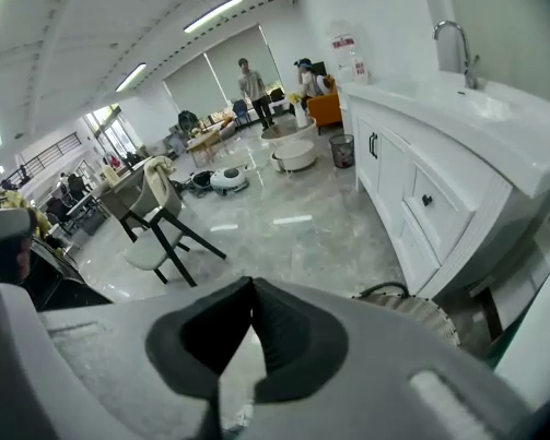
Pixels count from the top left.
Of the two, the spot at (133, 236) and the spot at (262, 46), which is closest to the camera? The spot at (133, 236) is nearer.
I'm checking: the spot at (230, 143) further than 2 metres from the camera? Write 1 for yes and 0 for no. 1
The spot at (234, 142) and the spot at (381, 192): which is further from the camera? The spot at (234, 142) is further away.
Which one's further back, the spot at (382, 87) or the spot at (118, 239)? Farther: the spot at (118, 239)
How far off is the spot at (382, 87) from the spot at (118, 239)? About 3.54 metres apart.
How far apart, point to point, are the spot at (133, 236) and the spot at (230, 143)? 3.45 metres or so.
